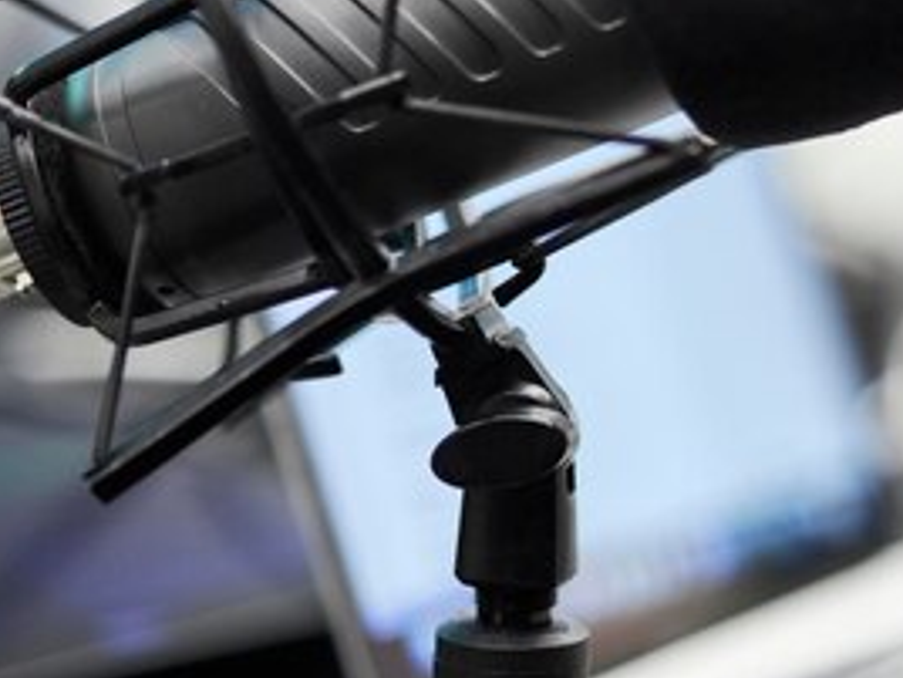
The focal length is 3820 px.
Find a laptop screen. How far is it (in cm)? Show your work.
Position in the image: (655, 436)
Edge pixels: (325, 565), (844, 335)
Span in the image = sqrt((844 - 325)^2 + (565 - 335)^2) = 568 px
Physical span ≈ 16.5 cm
Distance from the camera = focal length * physical span / span in the image = 3820 * 16.5 / 568 = 111.0 cm
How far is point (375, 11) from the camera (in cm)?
71.5
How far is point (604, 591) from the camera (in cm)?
104.1
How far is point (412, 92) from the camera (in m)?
0.706
